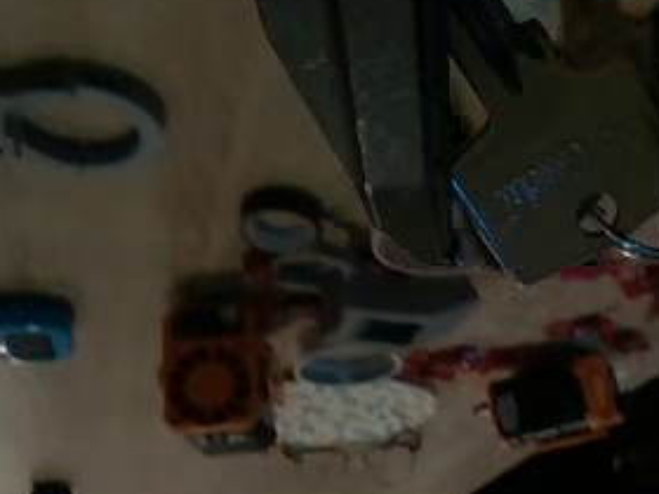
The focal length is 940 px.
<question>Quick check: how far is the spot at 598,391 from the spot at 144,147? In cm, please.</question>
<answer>39.6 centimeters</answer>
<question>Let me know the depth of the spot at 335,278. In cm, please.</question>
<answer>53.4 centimeters</answer>
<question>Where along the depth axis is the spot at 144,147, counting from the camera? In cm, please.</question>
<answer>42.3 centimeters</answer>
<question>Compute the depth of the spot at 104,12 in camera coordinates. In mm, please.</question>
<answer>366 millimeters</answer>
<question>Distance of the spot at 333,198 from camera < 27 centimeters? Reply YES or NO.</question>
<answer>NO</answer>
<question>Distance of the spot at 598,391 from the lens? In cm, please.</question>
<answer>66.7 centimeters</answer>
